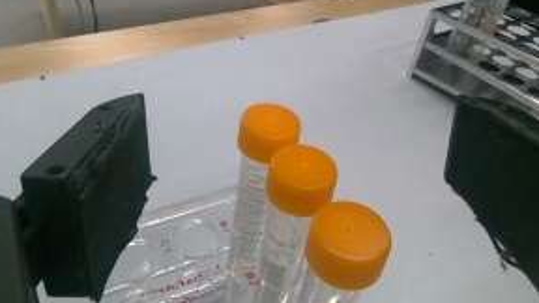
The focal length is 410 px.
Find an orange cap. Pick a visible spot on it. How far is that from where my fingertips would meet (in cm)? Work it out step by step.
Where the fingertips would meet: pixel (292, 119), depth ≈ 11.2 cm
Orange cap: pixel (349, 244), depth ≈ 10.0 cm
Ahead = object depth − fingertip depth = 10.0 − 11.2 = -1.2 cm
Right of the fingertips ≈ 1.3 cm
Down from the fingertips ≈ 3.1 cm
Distance = √(ahead² + right² + down²) = √((-1.2)² + 1.3² + 3.1²) = 3.6 cm
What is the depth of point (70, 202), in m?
0.064
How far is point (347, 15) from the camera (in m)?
0.569
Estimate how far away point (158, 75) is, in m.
0.369
